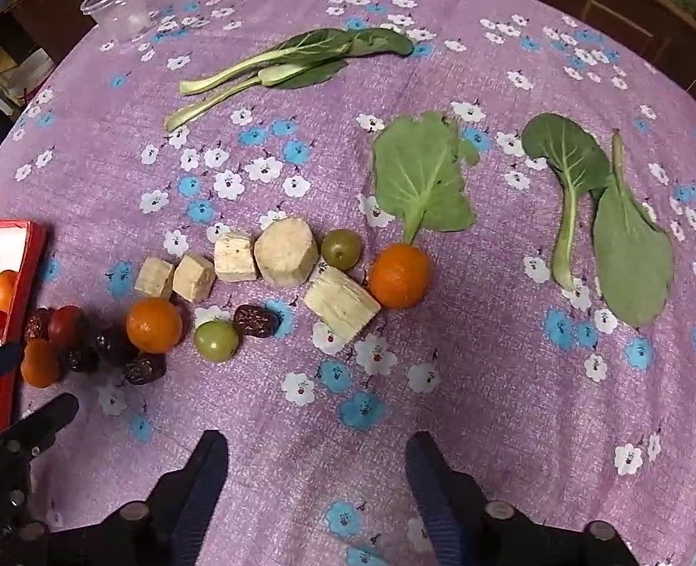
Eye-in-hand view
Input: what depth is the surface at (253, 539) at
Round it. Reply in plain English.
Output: Depth: 18cm.
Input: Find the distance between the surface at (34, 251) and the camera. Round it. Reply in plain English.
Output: The surface at (34, 251) sits about 23cm away.
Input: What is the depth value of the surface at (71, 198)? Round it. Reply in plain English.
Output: The depth is 26cm.
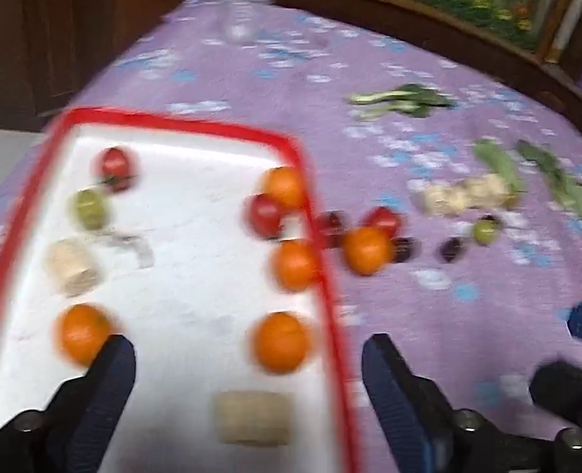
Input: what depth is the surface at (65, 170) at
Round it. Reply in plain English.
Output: Depth: 28cm.
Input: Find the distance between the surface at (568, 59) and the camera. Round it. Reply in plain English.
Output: The surface at (568, 59) sits about 136cm away.
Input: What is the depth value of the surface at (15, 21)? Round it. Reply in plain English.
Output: The depth is 102cm.
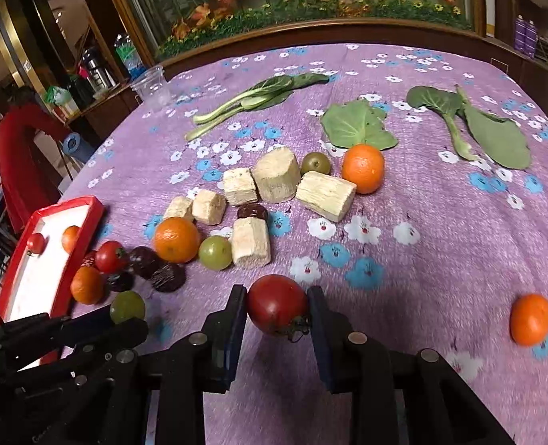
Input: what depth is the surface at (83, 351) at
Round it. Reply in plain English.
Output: Depth: 9cm.
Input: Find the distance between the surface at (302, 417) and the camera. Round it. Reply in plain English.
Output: The surface at (302, 417) sits about 10cm away.
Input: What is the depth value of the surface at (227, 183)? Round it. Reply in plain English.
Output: The depth is 19cm.
